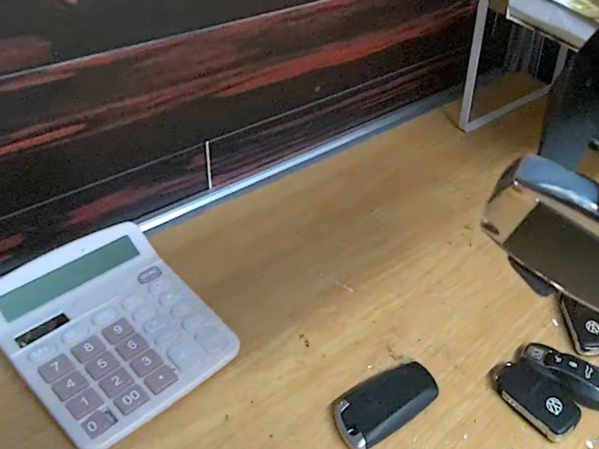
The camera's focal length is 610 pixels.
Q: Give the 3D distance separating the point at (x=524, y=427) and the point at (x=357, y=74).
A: Roughly 436 millimeters
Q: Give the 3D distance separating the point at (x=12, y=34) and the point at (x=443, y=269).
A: Roughly 374 millimeters
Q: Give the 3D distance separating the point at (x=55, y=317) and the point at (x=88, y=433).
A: Roughly 95 millimeters
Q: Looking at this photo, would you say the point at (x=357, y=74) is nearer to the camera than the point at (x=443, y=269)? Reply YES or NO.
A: NO
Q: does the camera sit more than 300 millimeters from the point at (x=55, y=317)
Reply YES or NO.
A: YES
